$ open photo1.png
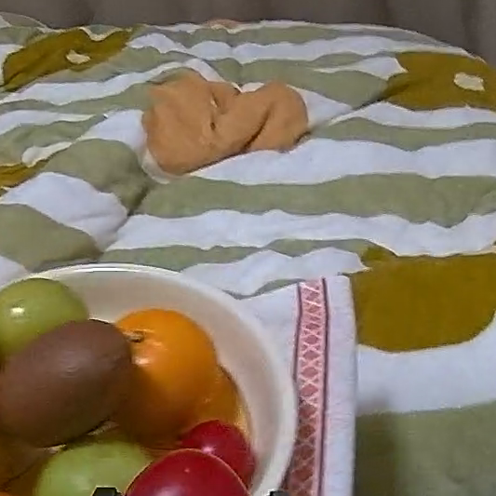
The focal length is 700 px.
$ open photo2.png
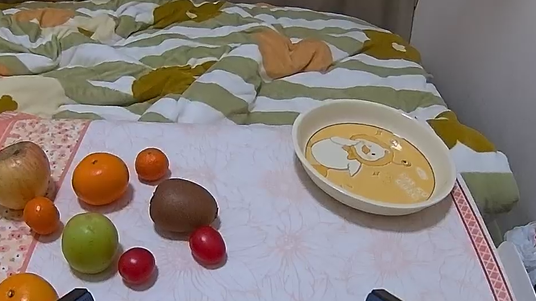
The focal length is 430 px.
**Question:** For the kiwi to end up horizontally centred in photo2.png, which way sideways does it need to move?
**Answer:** right

